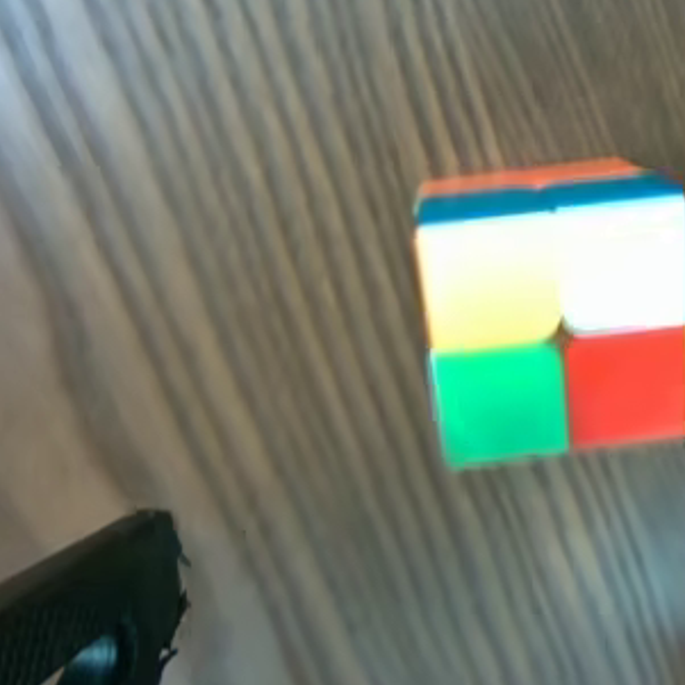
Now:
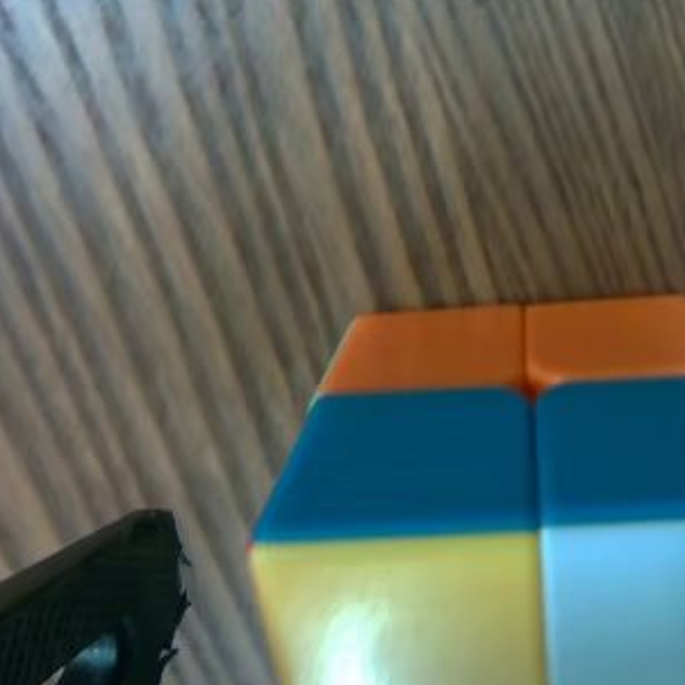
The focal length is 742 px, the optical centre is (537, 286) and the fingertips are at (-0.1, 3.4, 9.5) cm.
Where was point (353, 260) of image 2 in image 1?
[419, 146]
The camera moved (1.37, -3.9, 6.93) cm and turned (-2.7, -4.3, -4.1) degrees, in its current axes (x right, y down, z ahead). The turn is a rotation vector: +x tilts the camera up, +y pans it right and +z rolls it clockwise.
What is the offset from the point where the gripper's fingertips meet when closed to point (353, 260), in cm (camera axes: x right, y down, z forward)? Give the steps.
Same point in image 1: (419, 146)
Lens distortion: small
Corrected for the turn = (419, 146) rotated by (2.7, 4.3, 4.1) degrees = (486, 105)
Disparity in y = 105 - 260 = -155 px
Pixels from centre = 105 - 286 = -181 px
Depth = (focal length × move down - pixels from centre × move ahead) / disparity = (742 × (-3.9) - (-181) × 6.93) / (-155) = (-2893.8 - (-1254.33)) / (-155) = -1639.47 / (-155) = 10.6 cm
Right of the camera = (x - centre x) × depth / focal length = (353 - 537) × 10.6 / 742 = -2.6 cm
Down from the camera = (y - centre y) × depth / focal length = (260 - 286) × 10.6 / 742 = -0.4 cm
Offset = (right, down, depth) - fingertips = (-2.6, -0.4, 10.6) - (-0.1, 3.4, 9.5) = (-2.5, -3.8, 1.1) cm
Between the fingers? no
